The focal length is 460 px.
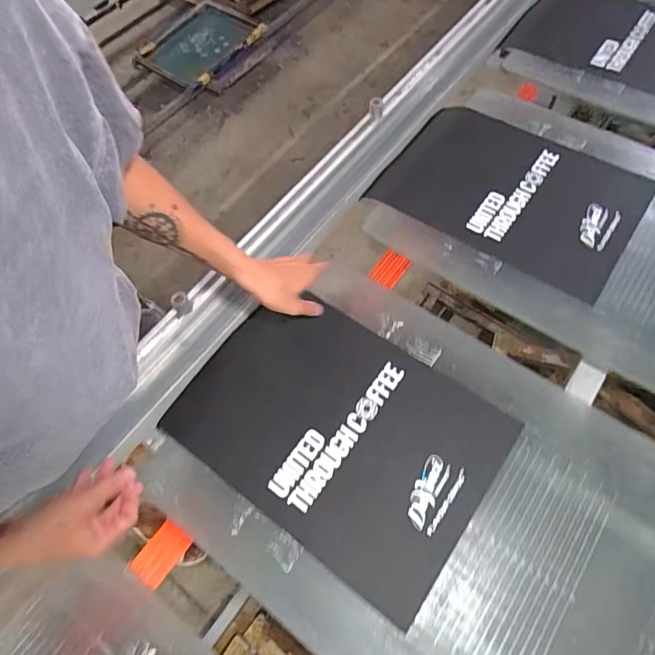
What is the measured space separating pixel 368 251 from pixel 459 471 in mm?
372

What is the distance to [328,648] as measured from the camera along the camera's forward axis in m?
0.51

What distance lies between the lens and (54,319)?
11.86 inches

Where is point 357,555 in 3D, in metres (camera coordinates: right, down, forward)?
(0.036, 0.276, 0.561)

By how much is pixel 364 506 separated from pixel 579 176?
26.66 inches

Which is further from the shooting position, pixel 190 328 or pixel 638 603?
pixel 190 328

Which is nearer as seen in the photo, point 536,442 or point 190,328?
point 536,442

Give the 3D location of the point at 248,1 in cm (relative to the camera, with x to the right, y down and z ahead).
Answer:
(-35.2, -144.6, 203.9)

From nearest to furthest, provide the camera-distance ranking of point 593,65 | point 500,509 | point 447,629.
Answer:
point 447,629 → point 500,509 → point 593,65

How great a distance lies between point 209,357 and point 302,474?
0.769 feet

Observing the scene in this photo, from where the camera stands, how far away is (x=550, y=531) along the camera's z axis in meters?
0.56

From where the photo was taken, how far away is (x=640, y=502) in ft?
1.88

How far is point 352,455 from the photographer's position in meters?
0.62

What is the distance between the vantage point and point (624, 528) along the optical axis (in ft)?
1.85

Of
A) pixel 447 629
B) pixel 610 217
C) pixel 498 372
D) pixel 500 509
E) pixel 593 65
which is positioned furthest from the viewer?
pixel 593 65

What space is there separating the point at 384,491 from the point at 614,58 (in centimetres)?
101.2

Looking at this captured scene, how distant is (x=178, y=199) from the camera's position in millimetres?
519

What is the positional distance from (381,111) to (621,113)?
1.608 feet

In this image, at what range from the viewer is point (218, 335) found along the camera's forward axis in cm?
72.1

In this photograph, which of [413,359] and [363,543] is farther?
[413,359]

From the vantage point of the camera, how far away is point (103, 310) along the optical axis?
0.35 meters

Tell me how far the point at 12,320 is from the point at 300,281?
0.39 metres

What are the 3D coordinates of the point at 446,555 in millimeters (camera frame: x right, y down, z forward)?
(143, 275, 557)
